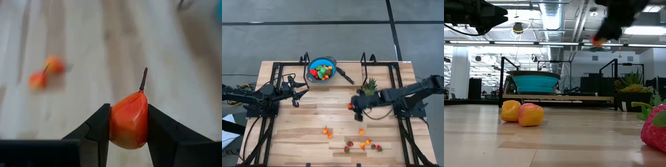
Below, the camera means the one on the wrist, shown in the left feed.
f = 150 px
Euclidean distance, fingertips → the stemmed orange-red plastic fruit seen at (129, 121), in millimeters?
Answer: 20 millimeters
